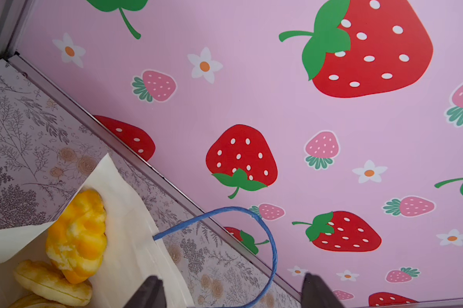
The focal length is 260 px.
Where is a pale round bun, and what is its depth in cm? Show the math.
Position in the image: (37, 275)
Edges: (17, 267), (89, 301)
Size in pixels = √((89 - 17)² + (301 - 267)²) = 80 px
Actual size ≈ 10.0 cm
Depth = focal length · actual size / size in pixels = 260 · 10.0 / 80 = 32.5 cm
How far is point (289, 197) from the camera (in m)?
0.602
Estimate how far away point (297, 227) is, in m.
0.658
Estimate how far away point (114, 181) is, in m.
0.282
